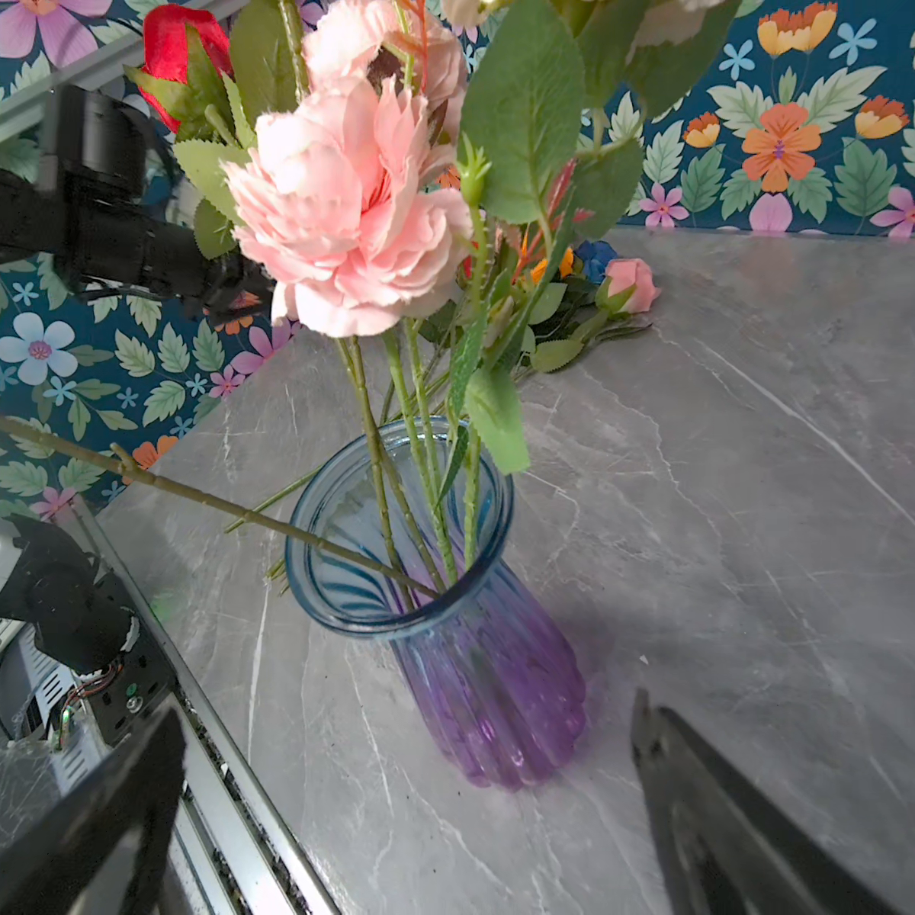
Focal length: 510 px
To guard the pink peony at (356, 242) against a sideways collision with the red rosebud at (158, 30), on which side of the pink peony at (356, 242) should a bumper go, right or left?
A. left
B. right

A. left

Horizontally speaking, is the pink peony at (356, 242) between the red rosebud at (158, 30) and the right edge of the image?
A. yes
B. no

A. yes

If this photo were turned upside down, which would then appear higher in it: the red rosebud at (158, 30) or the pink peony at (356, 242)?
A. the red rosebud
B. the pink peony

B. the pink peony

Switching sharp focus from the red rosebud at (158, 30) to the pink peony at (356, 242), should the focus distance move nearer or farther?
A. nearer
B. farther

A. nearer

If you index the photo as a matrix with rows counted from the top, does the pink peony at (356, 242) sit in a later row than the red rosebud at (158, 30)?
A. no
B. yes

B. yes

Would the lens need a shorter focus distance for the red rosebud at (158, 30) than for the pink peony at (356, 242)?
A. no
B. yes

A. no

